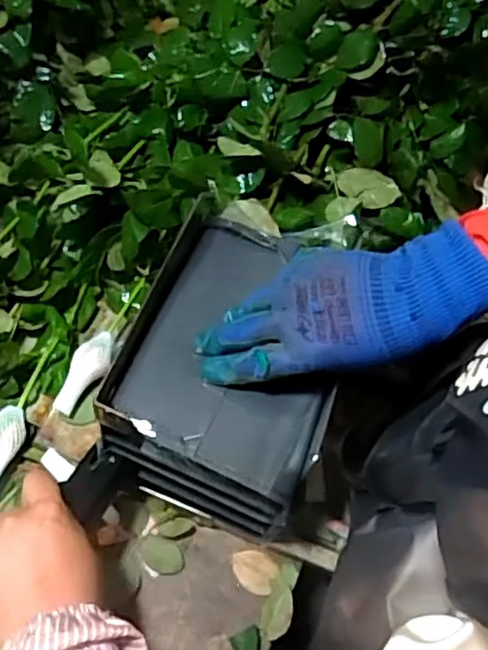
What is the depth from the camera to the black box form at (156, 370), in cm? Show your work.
Edges: (295, 242), (165, 498)
Physical span across the line of sight ~ 22.5 cm
Apparent span = sqrt((295 - 165)**2 + (498 - 242)**2) = 287 px
Focal length ~ 660 px
Depth = focal length * physical span / apparent span = 660 * 22.5 / 287 = 51.7 cm
